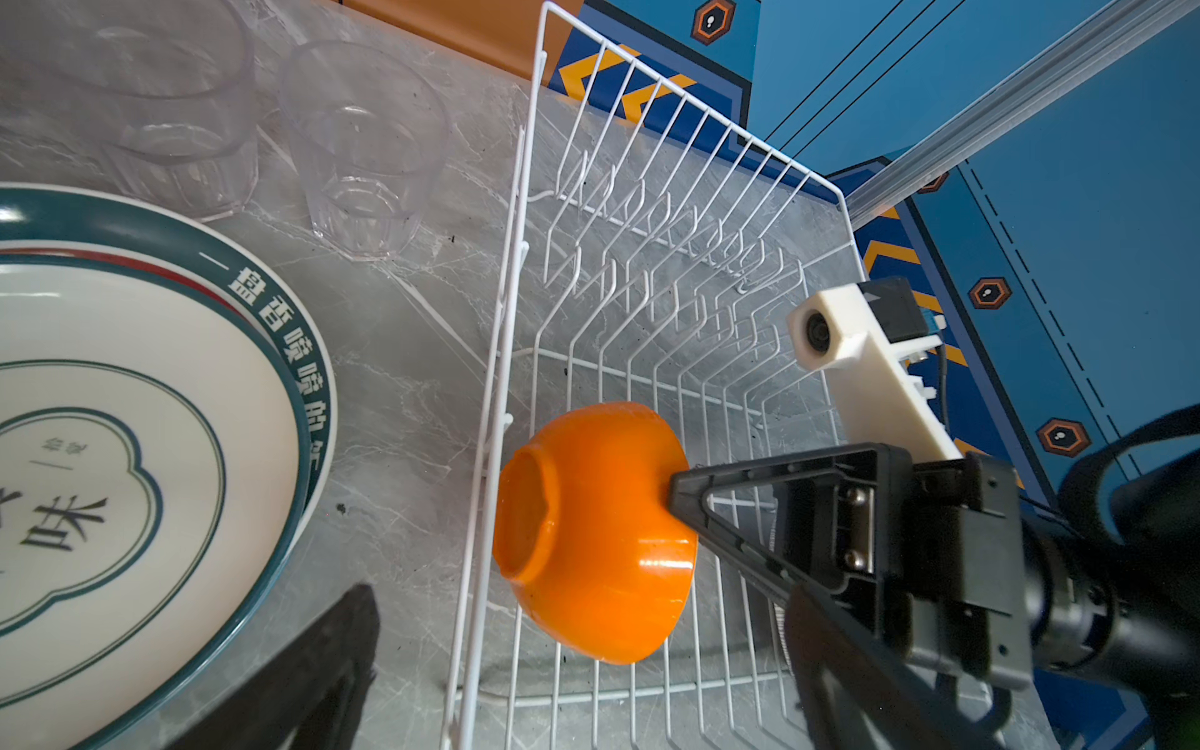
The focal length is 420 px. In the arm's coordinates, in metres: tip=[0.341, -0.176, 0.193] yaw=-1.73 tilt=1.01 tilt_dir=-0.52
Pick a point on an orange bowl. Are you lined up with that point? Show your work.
Orange bowl: at (594, 550)
Where the gripper would land if lowered vertically: (425, 598)
Offset right in the picture ≈ 0.042 m
Offset up in the picture ≈ 0.017 m
Picture right, in the arm's axes = (cos(yaw), sin(yaw)) = (cos(-1.73), sin(-1.73)) = (-0.159, -0.987)
Picture up, in the arm's axes = (-sin(yaw), cos(yaw)) = (0.987, -0.159)
Move = offset right * picture right + offset up * picture up = 0.042 * (-0.159, -0.987) + 0.017 * (0.987, -0.159) = (0.010, -0.044) m
New position = tip + move = (0.341, -0.176) + (0.010, -0.044) = (0.351, -0.220) m
Distance to move = sqrt(0.010^2 + (-0.044)^2) = 0.045 m
Lined up (within 0.02 m)? 0.045 >= 0.02, so no
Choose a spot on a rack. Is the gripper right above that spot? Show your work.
Rack: at (672, 235)
Where the gripper would land if lowered vertically: (425, 598)
Offset right in the picture ≈ 0.211 m
Offset up in the picture ≈ 0.328 m
Picture right, in the arm's axes = (cos(yaw), sin(yaw)) = (cos(-1.73), sin(-1.73)) = (-0.159, -0.987)
Picture up, in the arm's axes = (-sin(yaw), cos(yaw)) = (0.987, -0.159)
Move = offset right * picture right + offset up * picture up = 0.211 * (-0.159, -0.987) + 0.328 * (0.987, -0.159) = (0.290, -0.260) m
New position = tip + move = (0.341, -0.176) + (0.290, -0.260) = (0.631, -0.436) m
Distance to move = sqrt(0.290^2 + (-0.260)^2) = 0.389 m
Lined up (within 0.02 m)? 0.389 >= 0.02, so no
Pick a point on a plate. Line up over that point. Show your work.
Plate: at (156, 420)
Where the gripper would land if lowered vertically: (425, 598)
Offset right in the picture ≈ -0.128 m
Offset up in the picture ≈ 0.068 m
Picture right, in the arm's axes = (cos(yaw), sin(yaw)) = (cos(-1.73), sin(-1.73)) = (-0.159, -0.987)
Picture up, in the arm's axes = (-sin(yaw), cos(yaw)) = (0.987, -0.159)
Move = offset right * picture right + offset up * picture up = -0.128 * (-0.159, -0.987) + 0.068 * (0.987, -0.159) = (0.087, 0.116) m
New position = tip + move = (0.341, -0.176) + (0.087, 0.116) = (0.428, -0.060) m
Distance to move = sqrt(0.087^2 + 0.116^2) = 0.145 m
Already lined up (within 0.02 m)? 0.145 >= 0.02, so no
